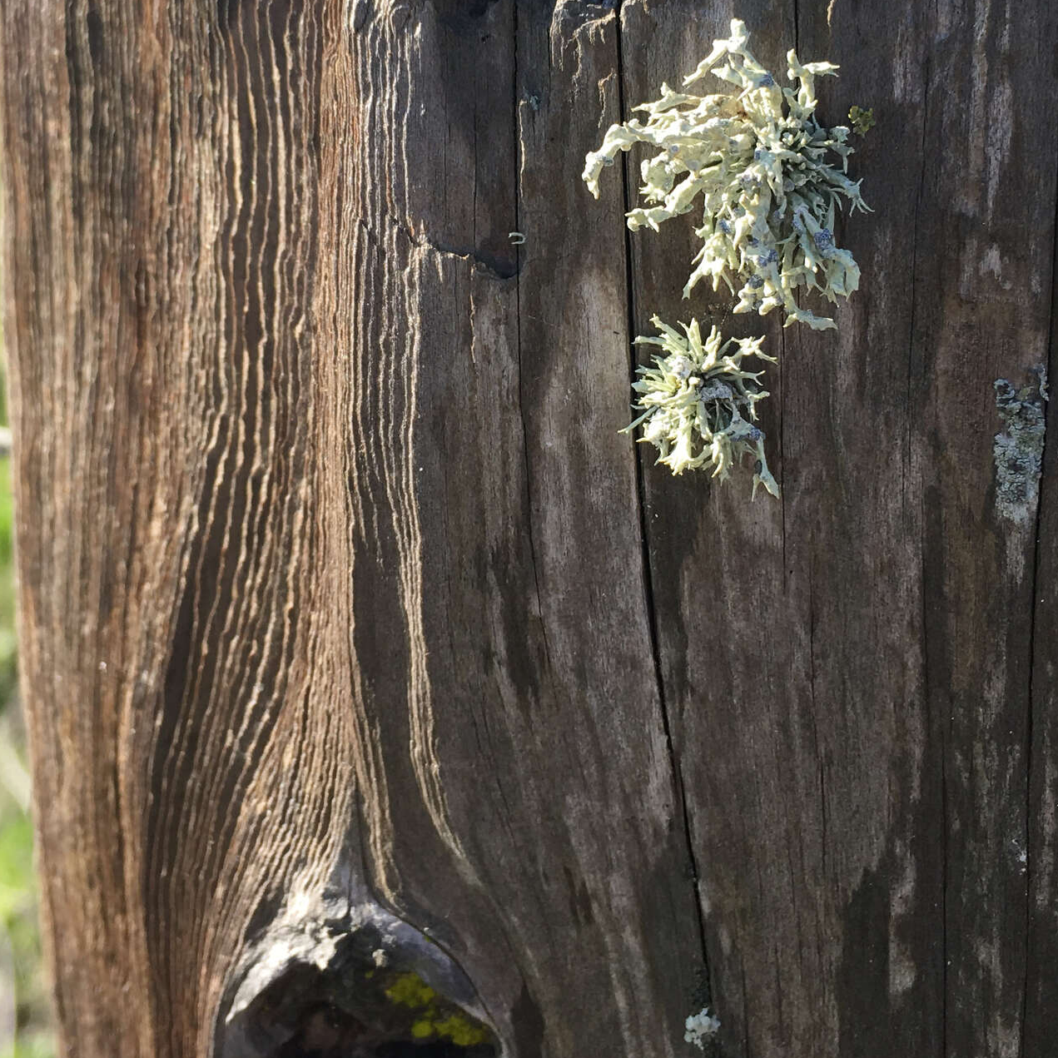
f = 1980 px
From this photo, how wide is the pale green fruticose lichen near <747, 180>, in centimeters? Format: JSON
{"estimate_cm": 4.0}
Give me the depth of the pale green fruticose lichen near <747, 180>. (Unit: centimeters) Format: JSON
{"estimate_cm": 27.3}
